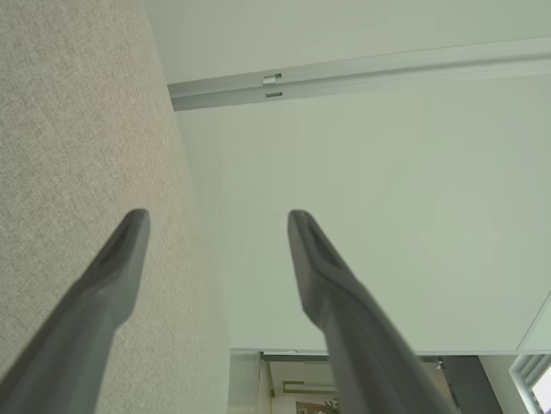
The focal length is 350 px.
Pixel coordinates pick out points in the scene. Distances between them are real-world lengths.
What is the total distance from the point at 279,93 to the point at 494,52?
15.38 inches

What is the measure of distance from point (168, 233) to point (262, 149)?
50.9cm

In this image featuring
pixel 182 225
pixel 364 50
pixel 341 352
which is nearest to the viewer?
pixel 341 352

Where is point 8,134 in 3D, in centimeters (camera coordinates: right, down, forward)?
(-12.3, -3.4, 14.0)

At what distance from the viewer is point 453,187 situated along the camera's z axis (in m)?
0.880

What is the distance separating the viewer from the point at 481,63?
0.711 metres

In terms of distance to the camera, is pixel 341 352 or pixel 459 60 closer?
pixel 341 352

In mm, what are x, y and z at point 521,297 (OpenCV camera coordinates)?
(683, 253, 1100)

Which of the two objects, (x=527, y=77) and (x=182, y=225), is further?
(x=527, y=77)

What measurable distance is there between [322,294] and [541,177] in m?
0.967

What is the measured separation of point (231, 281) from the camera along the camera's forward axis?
1084mm

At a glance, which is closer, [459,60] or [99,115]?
[99,115]

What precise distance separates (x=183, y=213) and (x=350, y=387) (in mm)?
337

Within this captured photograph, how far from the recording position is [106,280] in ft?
0.235

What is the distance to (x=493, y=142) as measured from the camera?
2.663 ft

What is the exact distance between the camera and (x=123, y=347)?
0.771ft

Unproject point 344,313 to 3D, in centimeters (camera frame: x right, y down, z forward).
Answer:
(1.5, 2.3, 7.9)

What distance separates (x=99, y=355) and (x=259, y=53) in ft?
2.257

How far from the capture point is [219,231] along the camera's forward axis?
962 mm

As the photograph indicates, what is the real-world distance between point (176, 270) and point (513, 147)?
781 millimetres

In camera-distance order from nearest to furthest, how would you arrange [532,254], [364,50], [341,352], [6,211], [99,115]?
[341,352] → [6,211] → [99,115] → [364,50] → [532,254]

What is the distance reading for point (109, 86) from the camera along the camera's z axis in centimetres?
23.1

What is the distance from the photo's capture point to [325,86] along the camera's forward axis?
72.5cm
